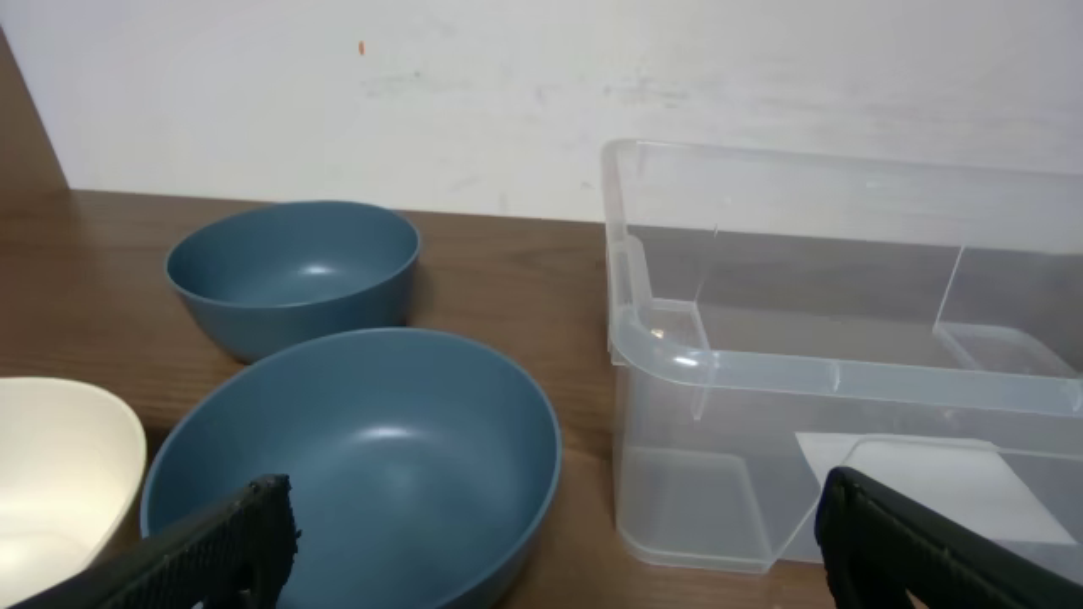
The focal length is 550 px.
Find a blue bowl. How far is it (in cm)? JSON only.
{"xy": [291, 273], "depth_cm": 46.1}
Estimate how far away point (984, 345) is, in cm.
43.2
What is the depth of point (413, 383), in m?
0.318
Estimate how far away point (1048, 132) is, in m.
0.542
